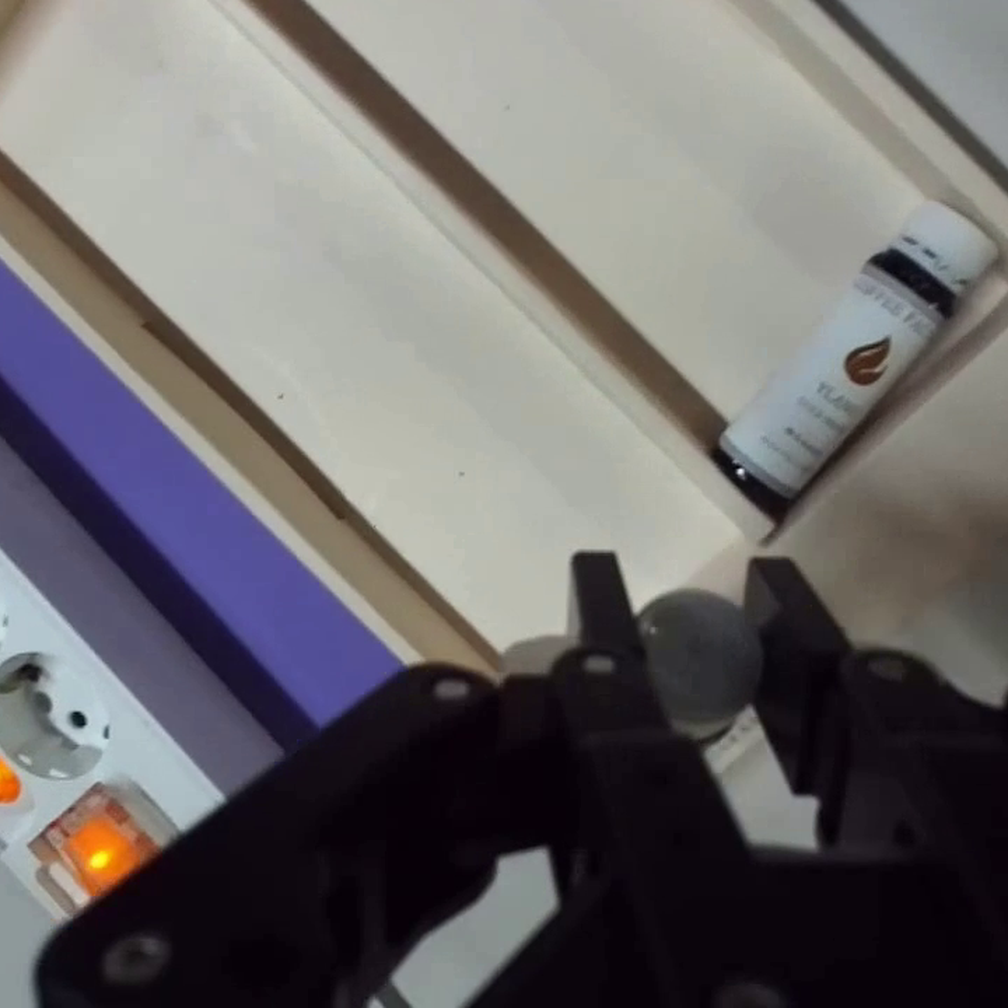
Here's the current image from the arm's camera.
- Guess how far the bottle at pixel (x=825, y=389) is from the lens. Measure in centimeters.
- Approximately 25 centimeters
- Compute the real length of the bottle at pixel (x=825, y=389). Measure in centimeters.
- Approximately 8 centimeters
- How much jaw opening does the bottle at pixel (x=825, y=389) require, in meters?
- Approximately 0.02 meters
